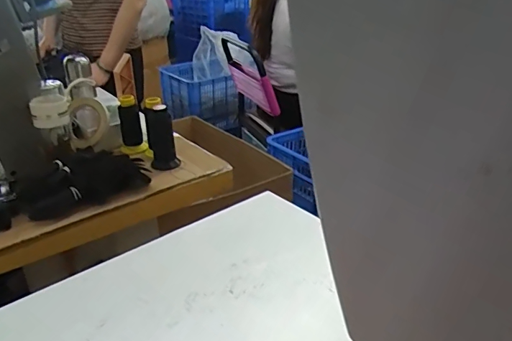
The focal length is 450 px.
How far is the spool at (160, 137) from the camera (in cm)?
91.5
